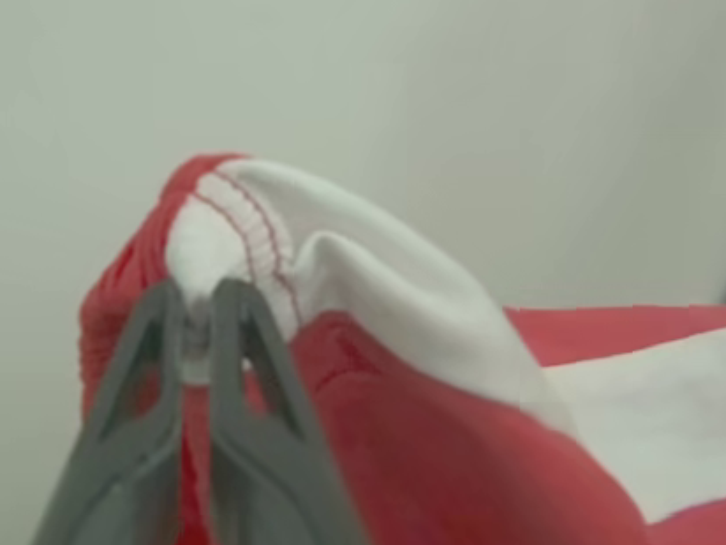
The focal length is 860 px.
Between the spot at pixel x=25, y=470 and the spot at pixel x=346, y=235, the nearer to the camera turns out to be the spot at pixel x=346, y=235.
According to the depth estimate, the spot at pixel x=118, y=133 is 21.2 inches from the camera.
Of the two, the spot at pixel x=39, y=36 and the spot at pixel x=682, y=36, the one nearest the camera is the spot at pixel x=39, y=36.
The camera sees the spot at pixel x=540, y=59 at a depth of 31.6 inches.
